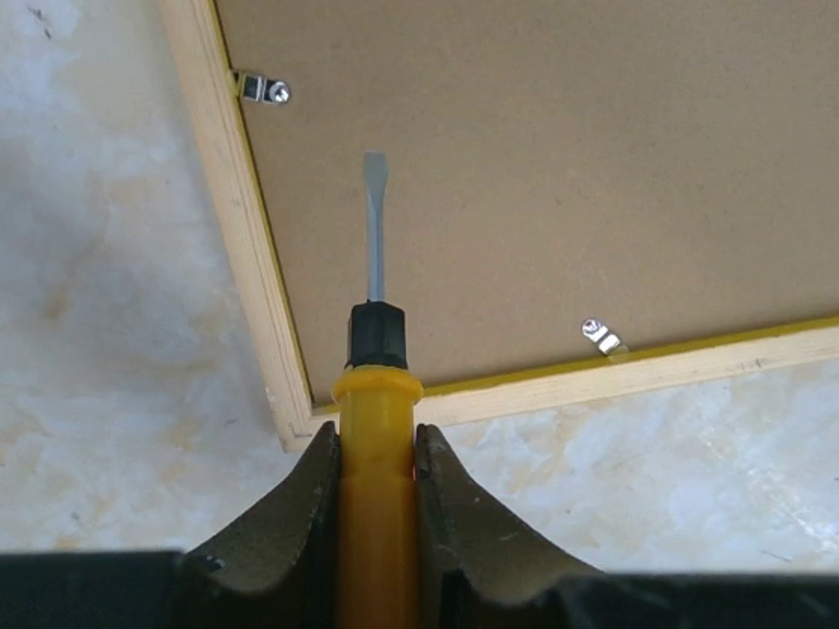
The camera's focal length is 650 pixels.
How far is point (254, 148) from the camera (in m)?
0.224
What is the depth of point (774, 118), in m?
0.226
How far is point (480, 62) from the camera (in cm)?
21.5
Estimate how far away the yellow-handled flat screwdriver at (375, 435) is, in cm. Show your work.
Actual size ≈ 1.4 cm
Opposite edges: (340, 435), (411, 435)
Apparent size = 411 - 340 = 71 px
Depth = focal length * actual size / apparent size = 650 * 1.4 / 71 = 12.8 cm
